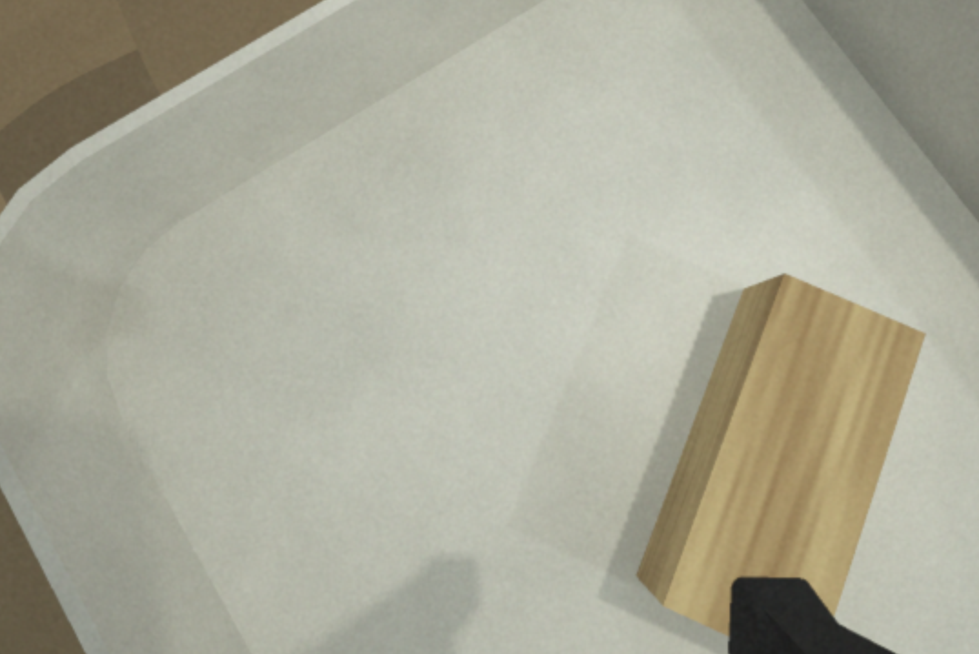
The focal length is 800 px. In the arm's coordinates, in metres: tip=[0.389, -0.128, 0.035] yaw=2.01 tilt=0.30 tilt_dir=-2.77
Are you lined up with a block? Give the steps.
Block: at (781, 450)
Going straight down, the gripper lands at: (393, 501)
Offset right in the picture ≈ 0.076 m
Offset up in the picture ≈ 0.014 m
Picture right, in the arm's axes = (cos(yaw), sin(yaw)) = (cos(2.01), sin(2.01)) = (-0.425, 0.905)
Picture up, in the arm's axes = (-sin(yaw), cos(yaw)) = (-0.905, -0.425)
Move = offset right · picture right + offset up · picture up = 0.076 · (-0.425, 0.905) + 0.014 · (-0.905, -0.425) = (-0.045, 0.063) m
Target = tip + move = (0.389, -0.128) + (-0.045, 0.063) = (0.344, -0.065) m
Distance to move = √((-0.045)² + 0.063²) = 0.077 m
Lined up (within 0.02 m)? 0.077 ≥ 0.02, so no
